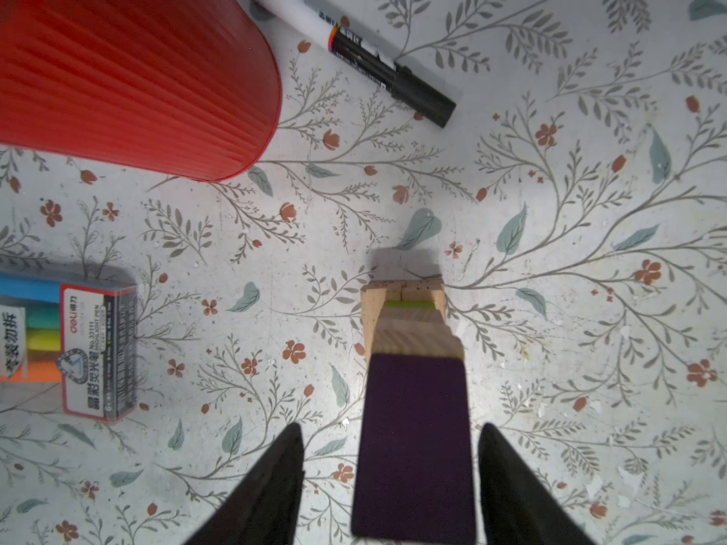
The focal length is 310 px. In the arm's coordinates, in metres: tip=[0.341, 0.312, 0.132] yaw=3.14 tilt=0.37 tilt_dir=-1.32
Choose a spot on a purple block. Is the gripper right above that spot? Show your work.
Purple block: pixel (415, 448)
Going straight down, the gripper lands at: (389, 440)
Error right in the image ≈ 0.008 m
Error up in the image ≈ 0.009 m, after correcting for the viewing angle (in raw pixels, the point is below the landing spot)
Image right, in the arm's axes = (cos(yaw), sin(yaw)) = (cos(3.14), sin(3.14)) = (-1.000, 0.002)
Image up, in the arm's axes = (-sin(yaw), cos(yaw)) = (-0.002, -1.000)
Move = error right × image right + error up × image up = 0.008 × (-1.000, 0.002) + 0.009 × (-0.002, -1.000) = (-0.008, -0.009) m
Goal = tip + move = (0.341, 0.312) + (-0.008, -0.009) = (0.333, 0.303) m
Distance to move = √((-0.008)² + (-0.009)²) = 0.012 m
Lined up (within 0.02 m)? 0.012 < 0.02, so yes
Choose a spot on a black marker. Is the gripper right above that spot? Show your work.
Black marker: pixel (377, 61)
Going straight down, the gripper lands at: (389, 440)
Error right in the image ≈ -0.015 m
Error up in the image ≈ 0.151 m
Image right, in the arm's axes = (cos(yaw), sin(yaw)) = (cos(3.14), sin(3.14)) = (-1.000, 0.002)
Image up, in the arm's axes = (-sin(yaw), cos(yaw)) = (-0.002, -1.000)
Move = error right × image right + error up × image up = -0.015 × (-1.000, 0.002) + 0.151 × (-0.002, -1.000) = (0.015, -0.151) m
Goal = tip + move = (0.341, 0.312) + (0.015, -0.151) = (0.356, 0.161) m
Distance to move = √(0.015² + (-0.151)²) = 0.152 m
Lined up (within 0.02 m)? 0.152 ≥ 0.02, so no
